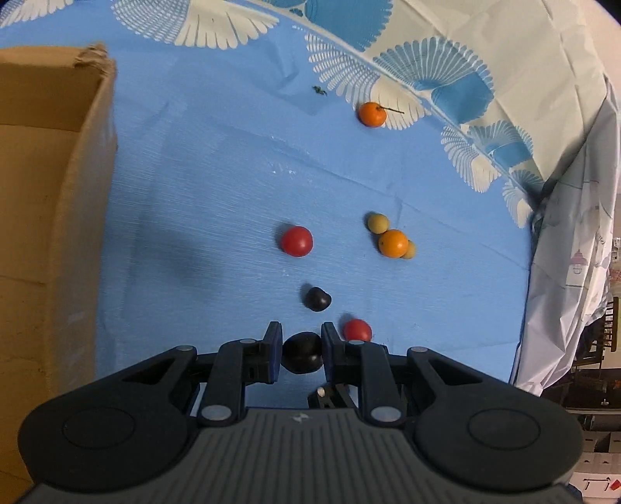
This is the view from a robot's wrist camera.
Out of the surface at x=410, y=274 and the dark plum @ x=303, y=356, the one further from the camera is the surface at x=410, y=274.
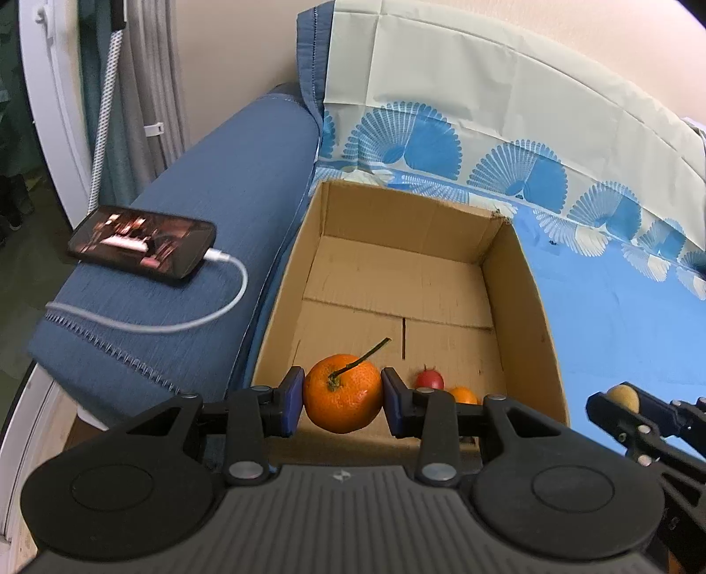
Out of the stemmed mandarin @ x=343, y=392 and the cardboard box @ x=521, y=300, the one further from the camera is the cardboard box.
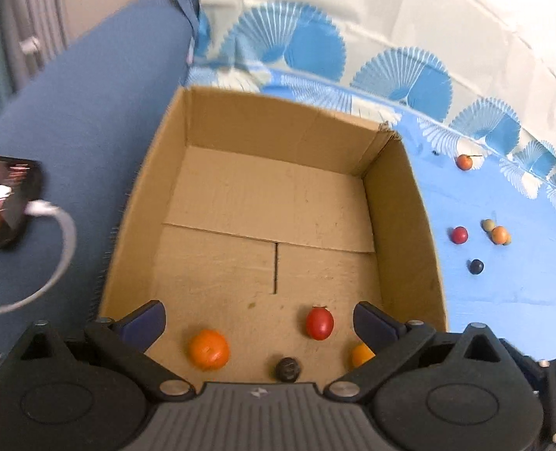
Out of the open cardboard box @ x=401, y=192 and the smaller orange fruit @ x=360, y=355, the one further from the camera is the open cardboard box.
